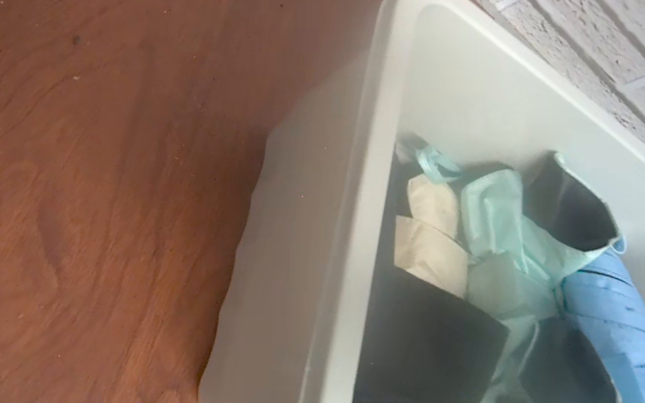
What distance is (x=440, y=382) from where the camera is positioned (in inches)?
7.54

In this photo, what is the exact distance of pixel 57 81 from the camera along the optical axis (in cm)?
25.6

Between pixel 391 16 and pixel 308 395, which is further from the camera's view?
pixel 391 16

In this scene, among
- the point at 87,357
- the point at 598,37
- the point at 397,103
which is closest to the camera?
the point at 397,103

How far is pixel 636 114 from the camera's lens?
0.624m

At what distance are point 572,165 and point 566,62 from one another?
320 mm

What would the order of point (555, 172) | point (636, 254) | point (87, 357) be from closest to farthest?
point (87, 357)
point (555, 172)
point (636, 254)

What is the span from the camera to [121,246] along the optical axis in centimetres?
26.7

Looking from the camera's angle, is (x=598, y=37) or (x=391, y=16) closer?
(x=391, y=16)

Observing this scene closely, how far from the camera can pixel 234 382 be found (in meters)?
0.239

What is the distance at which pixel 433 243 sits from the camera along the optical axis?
328mm

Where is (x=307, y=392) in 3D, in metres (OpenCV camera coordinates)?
(-0.006, 0.052, 0.159)

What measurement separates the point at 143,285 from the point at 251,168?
0.092 m

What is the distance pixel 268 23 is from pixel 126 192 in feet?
0.488

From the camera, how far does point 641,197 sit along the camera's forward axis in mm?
336

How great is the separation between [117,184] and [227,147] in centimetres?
7.1

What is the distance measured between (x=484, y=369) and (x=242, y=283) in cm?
12.7

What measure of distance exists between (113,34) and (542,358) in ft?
0.926

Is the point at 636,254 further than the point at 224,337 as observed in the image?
Yes

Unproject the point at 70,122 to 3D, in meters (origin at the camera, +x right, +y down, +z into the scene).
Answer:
(-0.135, -0.039, 0.258)

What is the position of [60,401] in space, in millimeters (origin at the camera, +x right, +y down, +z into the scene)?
(-125, 87, 245)

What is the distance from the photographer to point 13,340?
0.771 feet

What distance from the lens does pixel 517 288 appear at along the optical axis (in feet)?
1.012
